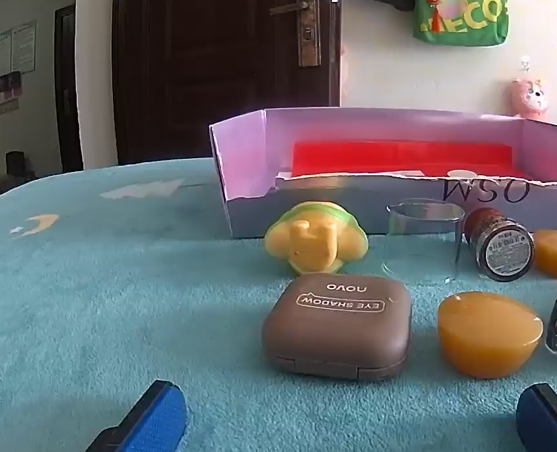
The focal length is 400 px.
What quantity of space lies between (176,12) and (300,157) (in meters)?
0.979

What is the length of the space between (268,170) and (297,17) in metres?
0.733

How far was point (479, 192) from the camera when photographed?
21.0cm

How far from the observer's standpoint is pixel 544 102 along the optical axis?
1126 mm

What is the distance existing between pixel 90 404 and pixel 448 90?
1400 millimetres

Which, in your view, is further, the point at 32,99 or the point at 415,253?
the point at 32,99

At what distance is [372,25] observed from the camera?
120.7cm

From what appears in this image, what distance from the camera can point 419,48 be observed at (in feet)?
3.972

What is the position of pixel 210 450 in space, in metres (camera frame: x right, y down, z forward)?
(-0.020, 0.059, 0.095)

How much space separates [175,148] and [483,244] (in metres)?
1.205

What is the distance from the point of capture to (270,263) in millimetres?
207

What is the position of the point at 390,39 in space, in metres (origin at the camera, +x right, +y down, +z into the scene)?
(0.348, -0.639, 1.215)

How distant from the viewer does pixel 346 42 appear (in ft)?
4.070

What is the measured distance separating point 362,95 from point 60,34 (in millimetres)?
3510

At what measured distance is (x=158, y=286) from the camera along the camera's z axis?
190 mm

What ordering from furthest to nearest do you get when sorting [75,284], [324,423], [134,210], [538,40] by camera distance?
[538,40] → [134,210] → [75,284] → [324,423]

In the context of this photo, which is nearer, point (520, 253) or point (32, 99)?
point (520, 253)

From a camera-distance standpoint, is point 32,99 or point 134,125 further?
point 32,99

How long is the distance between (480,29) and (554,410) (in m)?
1.300

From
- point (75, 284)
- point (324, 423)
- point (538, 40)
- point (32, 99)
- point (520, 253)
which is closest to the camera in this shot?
point (324, 423)

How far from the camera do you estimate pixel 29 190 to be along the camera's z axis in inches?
19.59

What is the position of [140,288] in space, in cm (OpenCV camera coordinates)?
(-6.9, 2.9, 18.9)

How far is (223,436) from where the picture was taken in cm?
9.9
